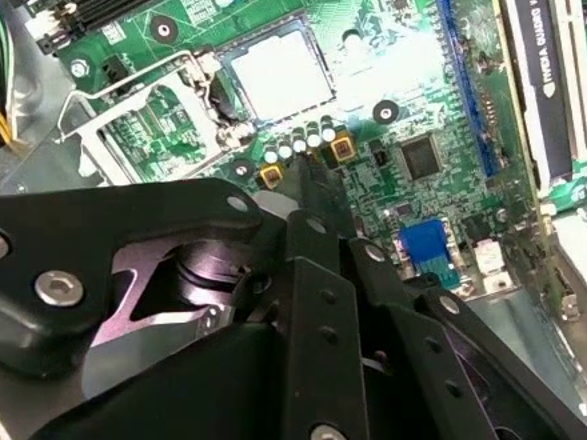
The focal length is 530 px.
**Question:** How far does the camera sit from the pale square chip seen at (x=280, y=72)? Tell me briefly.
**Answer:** Close to 23.2cm.

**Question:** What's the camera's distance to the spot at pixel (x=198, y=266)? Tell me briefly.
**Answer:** 12.1cm from the camera.

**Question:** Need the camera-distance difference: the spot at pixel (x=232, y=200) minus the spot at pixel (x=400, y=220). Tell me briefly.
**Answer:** Close to -16.4cm.

